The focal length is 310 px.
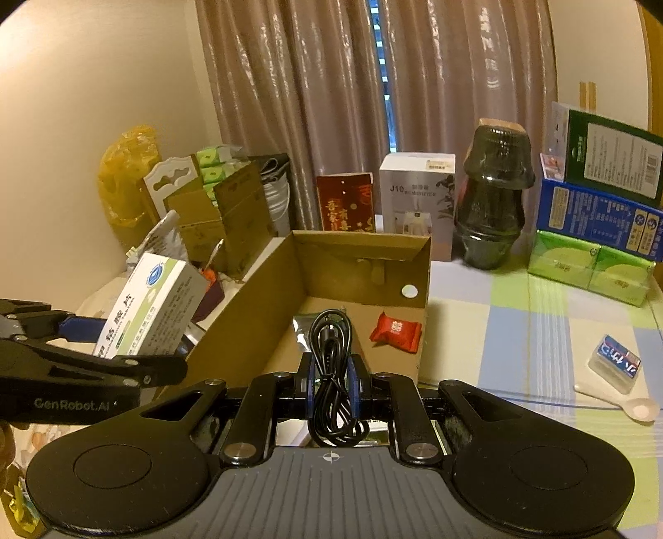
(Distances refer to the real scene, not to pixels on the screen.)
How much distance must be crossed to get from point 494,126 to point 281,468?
0.54 metres

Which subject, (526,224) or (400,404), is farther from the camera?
(526,224)

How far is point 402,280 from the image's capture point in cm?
45.6

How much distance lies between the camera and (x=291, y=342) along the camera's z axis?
458 mm

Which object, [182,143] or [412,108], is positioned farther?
[182,143]

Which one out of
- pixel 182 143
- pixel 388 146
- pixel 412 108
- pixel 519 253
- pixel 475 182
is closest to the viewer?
pixel 475 182

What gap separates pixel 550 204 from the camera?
1.345ft

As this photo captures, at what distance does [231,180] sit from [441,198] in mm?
892

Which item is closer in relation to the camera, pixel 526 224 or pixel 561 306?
pixel 561 306

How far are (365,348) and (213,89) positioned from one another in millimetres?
1832

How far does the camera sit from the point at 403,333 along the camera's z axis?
0.41 meters

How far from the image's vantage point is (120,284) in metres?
1.27

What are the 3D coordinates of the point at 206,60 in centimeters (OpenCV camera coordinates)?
(-74.5, -136.6, 138.8)

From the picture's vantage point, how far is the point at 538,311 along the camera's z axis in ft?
1.40

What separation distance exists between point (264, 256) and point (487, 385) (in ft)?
3.78

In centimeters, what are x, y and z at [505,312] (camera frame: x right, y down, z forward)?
(28.0, 4.0, 44.0)

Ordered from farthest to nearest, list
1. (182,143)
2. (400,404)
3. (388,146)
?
1. (182,143)
2. (388,146)
3. (400,404)

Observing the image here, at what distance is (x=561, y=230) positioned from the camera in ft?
1.38

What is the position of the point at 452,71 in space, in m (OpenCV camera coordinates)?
(0.546, -0.965, 1.062)

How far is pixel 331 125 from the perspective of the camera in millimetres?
1441

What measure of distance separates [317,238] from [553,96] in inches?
51.33

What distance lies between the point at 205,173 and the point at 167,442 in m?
1.48

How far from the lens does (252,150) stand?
1.73 m
